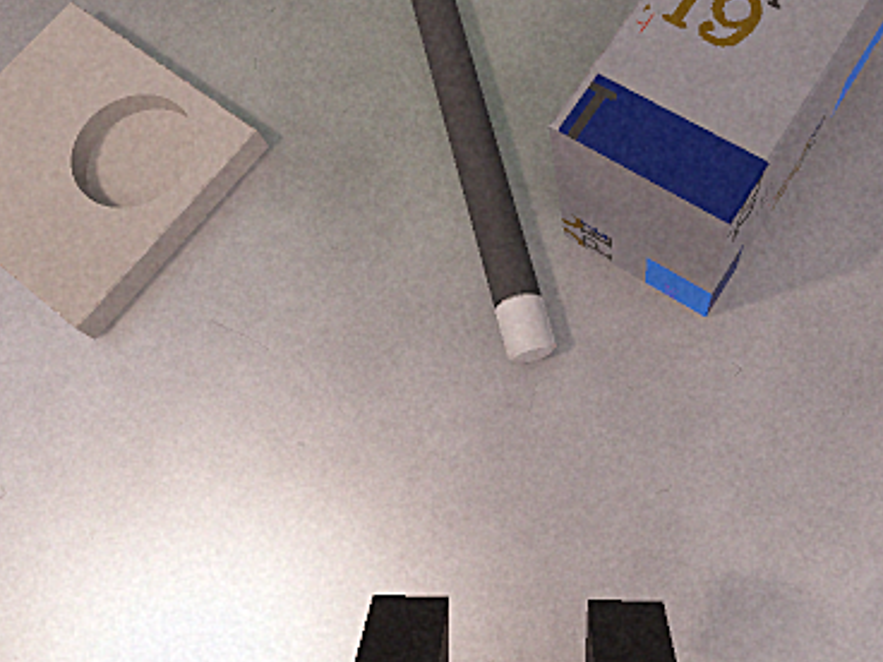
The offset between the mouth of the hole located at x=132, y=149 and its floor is 0.3 inches.
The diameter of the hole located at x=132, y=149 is 1.3 inches.
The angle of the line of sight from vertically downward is 20°.
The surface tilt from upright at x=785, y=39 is 90°.
